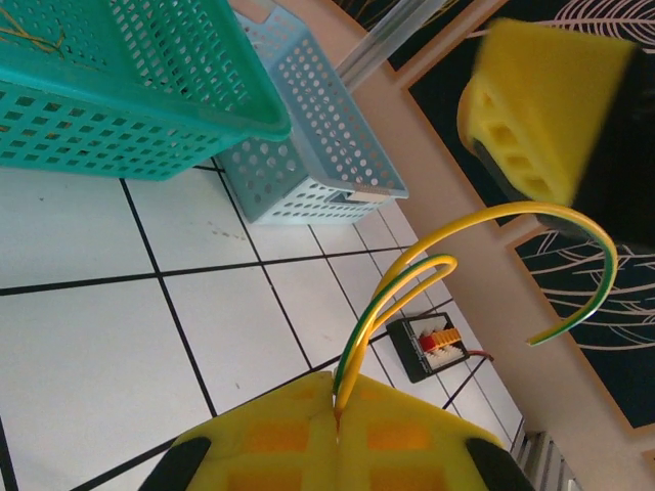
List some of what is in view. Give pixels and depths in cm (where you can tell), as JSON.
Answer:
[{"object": "yellow-green cable", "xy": [491, 217]}, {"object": "teal basket", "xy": [155, 134], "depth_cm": 23.1}]

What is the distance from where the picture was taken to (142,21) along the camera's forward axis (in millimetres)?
338

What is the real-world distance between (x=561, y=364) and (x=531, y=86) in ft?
2.10

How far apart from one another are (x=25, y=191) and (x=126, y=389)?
127 mm

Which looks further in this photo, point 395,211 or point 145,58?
point 395,211

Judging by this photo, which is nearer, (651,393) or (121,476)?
(121,476)

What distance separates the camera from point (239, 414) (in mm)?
72

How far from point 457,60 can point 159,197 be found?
2.000 ft

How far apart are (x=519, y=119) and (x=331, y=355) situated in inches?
10.72

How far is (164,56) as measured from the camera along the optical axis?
325 millimetres

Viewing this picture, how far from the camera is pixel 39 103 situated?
0.582 ft

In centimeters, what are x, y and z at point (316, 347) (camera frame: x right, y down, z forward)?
(-0.7, 8.5, 34.5)

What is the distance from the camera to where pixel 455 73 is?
0.71 metres

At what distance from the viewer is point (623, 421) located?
1.934 feet

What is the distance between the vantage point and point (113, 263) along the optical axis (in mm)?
247

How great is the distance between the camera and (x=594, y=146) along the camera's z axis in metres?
0.13

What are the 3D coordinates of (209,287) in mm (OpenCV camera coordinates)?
(-84, 29, 293)

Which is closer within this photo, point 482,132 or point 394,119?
point 482,132
